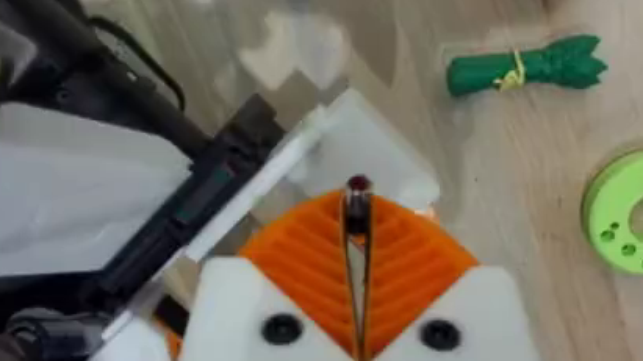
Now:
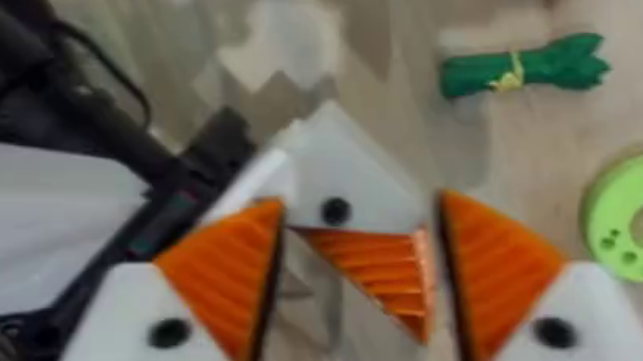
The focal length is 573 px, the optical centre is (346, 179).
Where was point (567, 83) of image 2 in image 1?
[567, 82]
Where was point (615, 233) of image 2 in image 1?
[615, 226]
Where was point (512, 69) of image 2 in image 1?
[514, 68]
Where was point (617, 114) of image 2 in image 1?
[614, 112]
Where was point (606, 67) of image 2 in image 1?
[603, 67]
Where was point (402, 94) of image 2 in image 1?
[411, 92]
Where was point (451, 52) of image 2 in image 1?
[457, 52]
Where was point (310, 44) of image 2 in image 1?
[324, 45]
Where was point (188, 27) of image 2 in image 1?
[211, 29]
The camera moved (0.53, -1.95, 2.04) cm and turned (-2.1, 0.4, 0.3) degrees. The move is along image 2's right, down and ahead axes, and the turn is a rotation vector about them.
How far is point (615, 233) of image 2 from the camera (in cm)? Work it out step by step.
Same point in image 1: (615, 226)
Lens distortion: small
Without the rotation = (615, 226) rotated by (2.1, -0.4, -0.3) degrees = (610, 203)
Parallax in y = 203 − 233 = -30 px
Pixels from centre = 203 − 179 = 24 px
Depth = (focal length × move down − pixels from centre × move ahead) ÷ parallax = (573 × (-1.95) − 24 × 2.04) ÷ (-30) = (-1117.35 − 48.96) ÷ (-30) = -1166.31 ÷ (-30) = 38.9 cm
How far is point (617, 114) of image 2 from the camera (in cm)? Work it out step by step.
Same point in image 1: (614, 112)
Lens distortion: small
Without the rotation = (614, 112) rotated by (2.1, -0.4, -0.3) degrees = (610, 89)
Parallax in y = 89 − 114 = -25 px
Pixels from centre = 89 − 179 = -90 px
Depth = (focal length × move down − pixels from centre × move ahead) ÷ parallax = (573 × (-1.95) − (-90) × 2.04) ÷ (-25) = (-1117.35 − (-183.6)) ÷ (-25) = -933.75 ÷ (-25) = 37.4 cm
